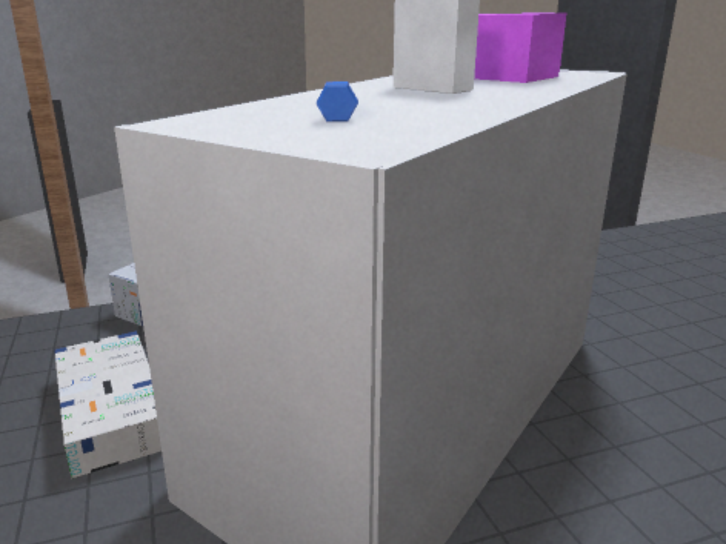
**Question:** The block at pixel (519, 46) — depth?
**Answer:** 571 mm

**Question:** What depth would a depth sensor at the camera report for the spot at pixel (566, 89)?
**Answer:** 529 mm

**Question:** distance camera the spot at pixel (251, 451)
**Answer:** 418 mm

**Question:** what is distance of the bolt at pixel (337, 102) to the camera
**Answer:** 389 mm

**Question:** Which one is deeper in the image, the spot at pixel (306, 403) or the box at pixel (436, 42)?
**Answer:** the box at pixel (436, 42)

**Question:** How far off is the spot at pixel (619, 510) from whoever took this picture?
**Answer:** 531 mm

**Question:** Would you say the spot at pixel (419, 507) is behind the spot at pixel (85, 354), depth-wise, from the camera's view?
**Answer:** no

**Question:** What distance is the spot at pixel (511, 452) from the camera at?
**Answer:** 591 mm

